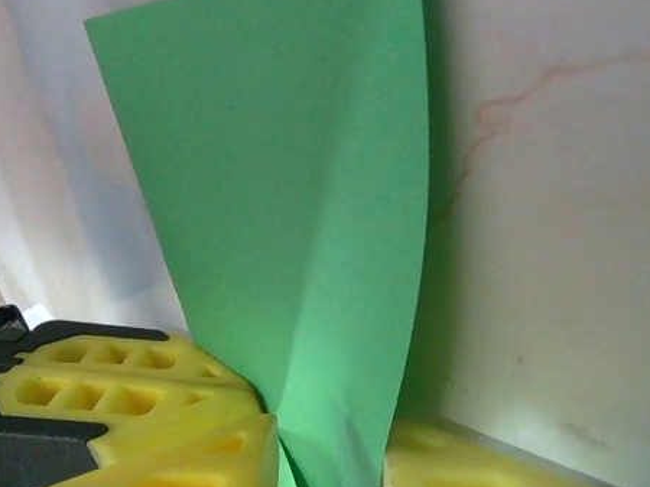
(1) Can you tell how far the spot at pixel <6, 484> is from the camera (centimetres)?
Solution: 12.4 centimetres
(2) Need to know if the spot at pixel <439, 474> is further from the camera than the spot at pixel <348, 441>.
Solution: no
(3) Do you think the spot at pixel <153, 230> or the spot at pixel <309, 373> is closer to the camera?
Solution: the spot at pixel <309, 373>
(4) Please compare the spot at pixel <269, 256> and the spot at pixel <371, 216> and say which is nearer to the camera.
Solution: the spot at pixel <371, 216>
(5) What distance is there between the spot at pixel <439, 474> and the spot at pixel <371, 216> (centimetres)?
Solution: 3.4 centimetres
